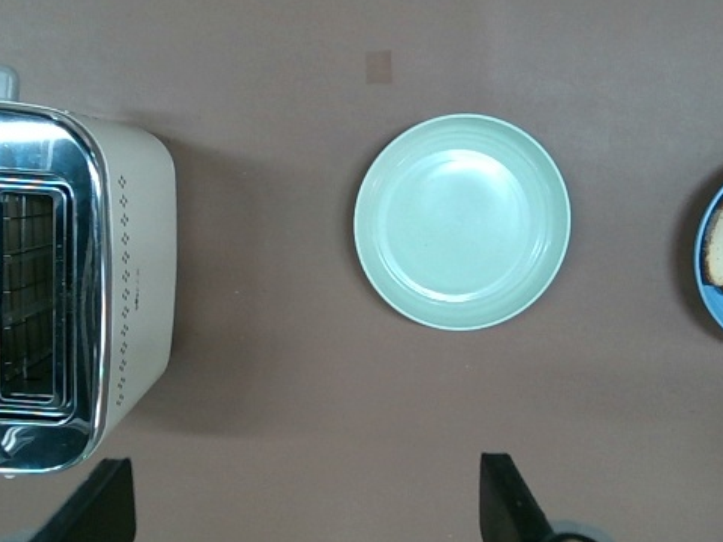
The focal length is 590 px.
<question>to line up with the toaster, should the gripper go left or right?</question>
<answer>left</answer>
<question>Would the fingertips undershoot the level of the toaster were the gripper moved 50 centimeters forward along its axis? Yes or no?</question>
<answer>no</answer>
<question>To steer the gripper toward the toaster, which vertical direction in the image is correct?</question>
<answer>up</answer>
